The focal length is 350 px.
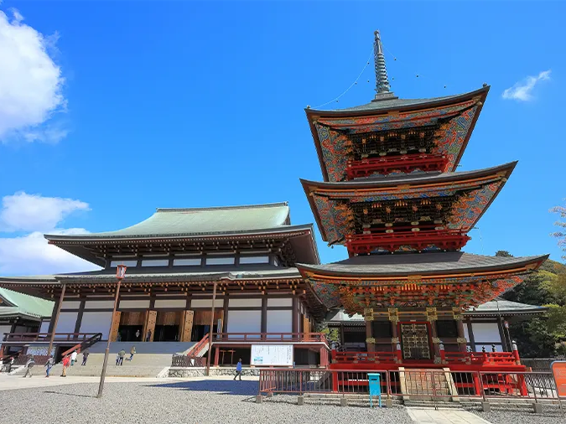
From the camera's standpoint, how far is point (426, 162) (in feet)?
52.6

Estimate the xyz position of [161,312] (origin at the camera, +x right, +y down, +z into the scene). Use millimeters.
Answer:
(-9443, 7860, 27426)

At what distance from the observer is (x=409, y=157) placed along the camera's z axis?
53.8ft

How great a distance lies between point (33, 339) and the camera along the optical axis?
30.3 m

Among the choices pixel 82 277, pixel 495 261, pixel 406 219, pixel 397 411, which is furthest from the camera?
pixel 82 277

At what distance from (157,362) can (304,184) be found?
15691mm

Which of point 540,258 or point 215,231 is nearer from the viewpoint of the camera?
point 540,258

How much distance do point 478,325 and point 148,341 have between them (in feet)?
75.6

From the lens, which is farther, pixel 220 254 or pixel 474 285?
pixel 220 254

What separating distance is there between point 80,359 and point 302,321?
51.0ft

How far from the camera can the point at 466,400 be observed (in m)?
11.2

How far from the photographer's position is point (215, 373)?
22.0 metres

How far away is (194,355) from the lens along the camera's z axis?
22627 millimetres

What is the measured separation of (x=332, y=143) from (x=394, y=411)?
1169 centimetres

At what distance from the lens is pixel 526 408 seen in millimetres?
10560

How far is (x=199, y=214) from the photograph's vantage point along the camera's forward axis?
38.2m

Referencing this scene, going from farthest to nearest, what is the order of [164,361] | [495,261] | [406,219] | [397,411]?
[164,361] > [406,219] > [495,261] > [397,411]

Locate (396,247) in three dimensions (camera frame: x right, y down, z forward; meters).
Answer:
(4.85, 1.53, 15.02)

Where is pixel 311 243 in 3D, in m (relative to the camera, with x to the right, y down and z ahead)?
(2.35, 2.58, 28.82)

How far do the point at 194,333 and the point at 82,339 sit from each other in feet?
26.9

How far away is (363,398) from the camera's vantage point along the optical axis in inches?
467

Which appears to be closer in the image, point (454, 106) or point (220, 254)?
point (454, 106)

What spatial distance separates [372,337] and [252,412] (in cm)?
609
